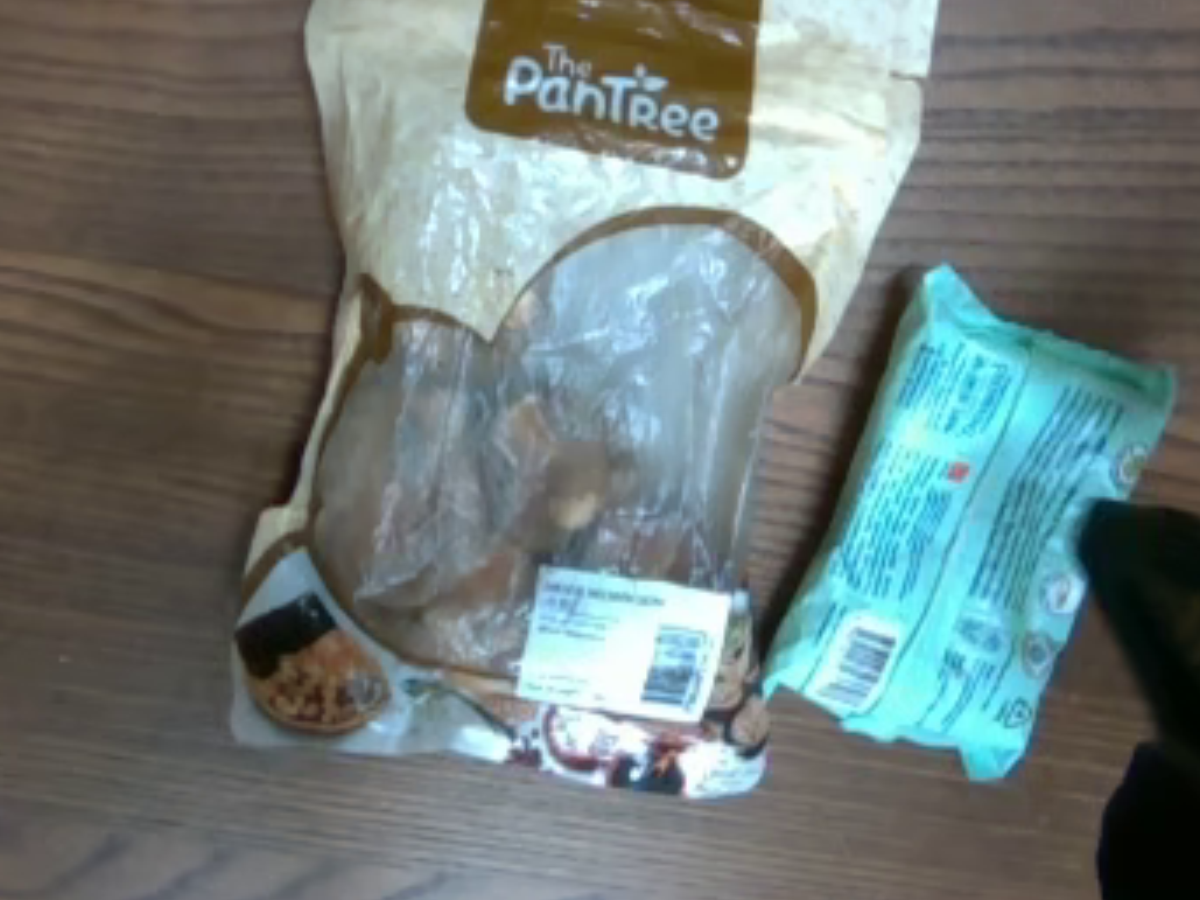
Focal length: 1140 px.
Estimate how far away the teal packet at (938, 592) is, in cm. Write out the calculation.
Physical size ~ 11.6 cm
Opposite edges: (877, 736), (1048, 333)
Size in the image = sqrt((1048 - 877)**2 + (736 - 333)**2) = 438 px
Distance from the camera = focal length * physical size / size in the image = 1140 * 11.6 / 438 = 30.2 cm
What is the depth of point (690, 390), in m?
0.29
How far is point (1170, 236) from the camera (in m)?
0.32
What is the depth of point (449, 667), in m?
0.29
